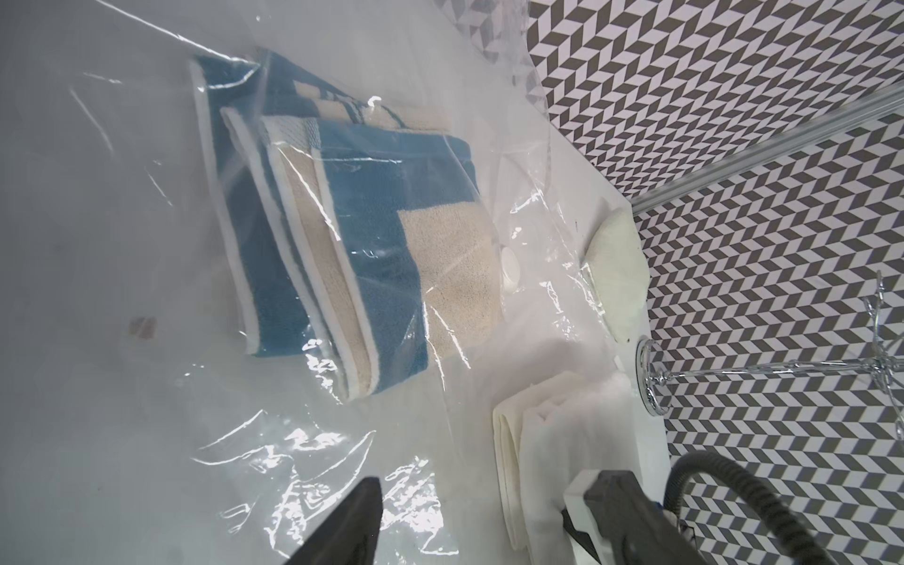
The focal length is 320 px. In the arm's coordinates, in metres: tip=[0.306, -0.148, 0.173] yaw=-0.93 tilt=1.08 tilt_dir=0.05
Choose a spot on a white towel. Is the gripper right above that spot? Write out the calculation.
White towel: at (563, 436)
Where the gripper would land: (289, 445)
Gap right in the image ≈ 0.226 m
Gap up in the image ≈ -0.001 m
Image right, in the arm's axes = (cos(yaw), sin(yaw)) = (cos(-0.93), sin(-0.93)) = (0.598, -0.802)
Image up, in the arm's axes = (-sin(yaw), cos(yaw)) = (0.802, 0.598)
Move = gap right × image right + gap up × image up = 0.226 × (0.598, -0.802) + (-0.001) × (0.802, 0.598) = (0.134, -0.182) m
New position = tip + move = (0.306, -0.148) + (0.134, -0.182) = (0.440, -0.330) m
Distance to move = √(0.134² + (-0.182)²) = 0.226 m
Lined up (within 0.02 m)? 0.226 ≥ 0.02, so no
